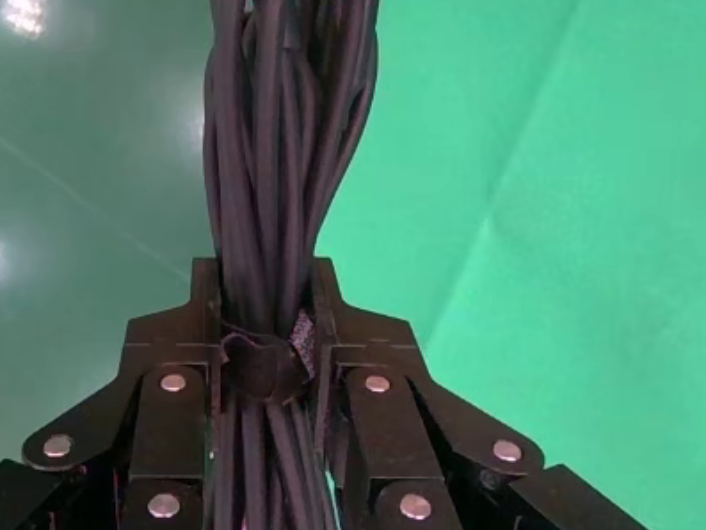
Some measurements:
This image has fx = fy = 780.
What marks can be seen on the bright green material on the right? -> It has faint crease lines running across it.
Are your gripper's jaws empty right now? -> No, there is something held between them.
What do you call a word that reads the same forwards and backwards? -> It's called a palindrome.
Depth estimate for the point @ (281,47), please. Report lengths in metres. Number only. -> 0.138
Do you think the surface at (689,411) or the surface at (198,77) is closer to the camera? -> surface at (689,411)
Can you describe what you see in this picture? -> My two dark gripper jaws are closed around a bundle of dark cables fastened with a band, with a green surface behind them.
